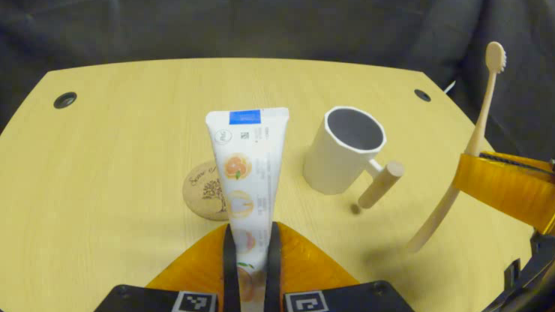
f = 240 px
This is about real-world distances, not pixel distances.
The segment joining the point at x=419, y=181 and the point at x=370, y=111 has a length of 0.20 metres.
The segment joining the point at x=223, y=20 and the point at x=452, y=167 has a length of 0.66 metres.
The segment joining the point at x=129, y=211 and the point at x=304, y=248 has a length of 0.23 metres.
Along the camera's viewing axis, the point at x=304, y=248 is 0.12 metres out.
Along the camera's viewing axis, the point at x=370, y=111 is 0.48 metres out.
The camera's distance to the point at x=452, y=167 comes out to 0.41 metres.
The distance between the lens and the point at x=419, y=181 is 0.36 metres.
